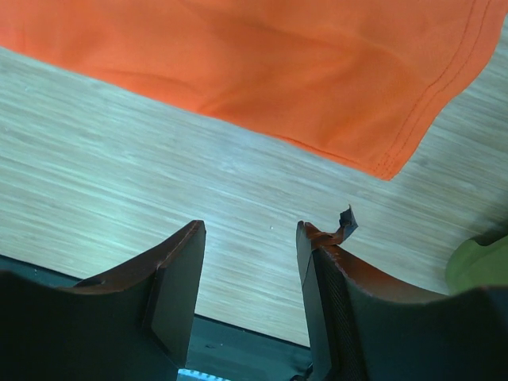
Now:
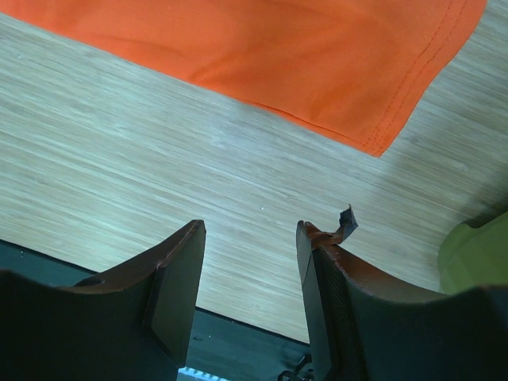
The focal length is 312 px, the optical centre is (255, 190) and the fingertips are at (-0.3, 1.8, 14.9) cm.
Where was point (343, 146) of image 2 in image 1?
[353, 171]
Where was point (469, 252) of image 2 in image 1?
[479, 271]
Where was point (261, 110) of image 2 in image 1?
[270, 137]
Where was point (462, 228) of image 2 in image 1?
[470, 245]
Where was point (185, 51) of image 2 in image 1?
[192, 84]
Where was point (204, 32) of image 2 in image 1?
[211, 64]
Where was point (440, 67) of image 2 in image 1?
[452, 95]
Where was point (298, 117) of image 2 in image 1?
[308, 144]
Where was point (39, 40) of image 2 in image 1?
[45, 74]
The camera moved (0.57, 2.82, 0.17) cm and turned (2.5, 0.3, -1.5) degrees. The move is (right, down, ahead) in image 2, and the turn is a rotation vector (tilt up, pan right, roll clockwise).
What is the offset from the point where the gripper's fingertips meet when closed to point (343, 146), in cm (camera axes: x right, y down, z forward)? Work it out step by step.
Same point in image 1: (353, 171)
Lens distortion: small
Without the rotation = (353, 171) rotated by (-2.5, -0.3, 1.5) degrees = (351, 187)
Shift in y = 187 - 146 = 41 px
Pixels from centre = 187 - 190 = -3 px
Depth = (focal length * move down - pixels from centre * move ahead) / shift = (312 * 2.82 - (-3) * 0.17) / 41 = (879.84 - (-0.51)) / 41 = 880.35 / 41 = 21.5 cm
Right of the camera = (x - centre x) * depth / focal length = (343 - 255) * 21.5 / 312 = 6.1 cm
Down from the camera = (y - centre y) * depth / focal length = (146 - 190) * 21.5 / 312 = -3.0 cm
From the fingertips = (right, down, depth) - fingertips = (6.1, -3.0, 21.5) - (-0.3, 1.8, 14.9) = (6.4, -4.8, 6.6) cm
Would closing now pinch that exact spot? no
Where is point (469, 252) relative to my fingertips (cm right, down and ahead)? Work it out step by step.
Same point in image 1: (479, 271)
Lens distortion: small
Without the rotation = (479, 271) rotated by (-2.5, -0.3, 1.5) degrees = (477, 291)
Shift in y = 291 - 252 = 39 px
Pixels from centre = 291 - 190 = 101 px
Depth = (focal length * move down - pixels from centre * move ahead) / shift = (312 * 2.82 - 101 * 0.17) / 39 = (879.84 - 17.17) / 39 = 862.67 / 39 = 22.1 cm
Right of the camera ≈ 15.4 cm
Down from the camera ≈ 4.5 cm
From the fingertips = (right, down, depth) - fingertips = (15.4, 4.5, 22.1) - (-0.3, 1.8, 14.9) = (15.7, 2.7, 7.2) cm
Would closing now pinch that exact spot? no
